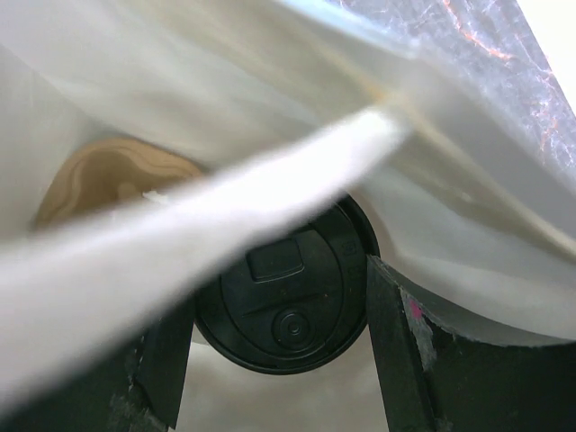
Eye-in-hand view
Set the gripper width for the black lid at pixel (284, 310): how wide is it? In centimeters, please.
7.1 cm
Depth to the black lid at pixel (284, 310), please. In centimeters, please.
14.2 cm
